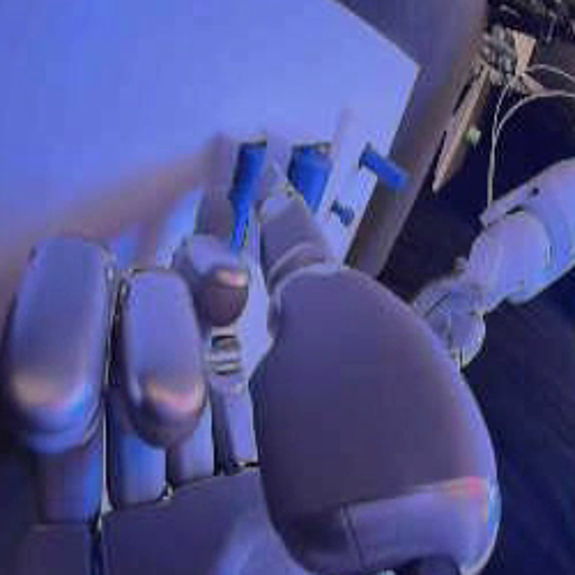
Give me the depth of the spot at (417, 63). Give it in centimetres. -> 29.2 cm.
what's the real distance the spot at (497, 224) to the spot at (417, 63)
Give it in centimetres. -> 18.9 cm.
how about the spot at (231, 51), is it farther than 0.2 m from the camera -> Nope.
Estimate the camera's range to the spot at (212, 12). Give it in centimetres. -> 9.7 cm.
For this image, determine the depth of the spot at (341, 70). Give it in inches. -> 7.2 in.
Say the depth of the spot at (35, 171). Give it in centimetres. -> 7.4 cm.
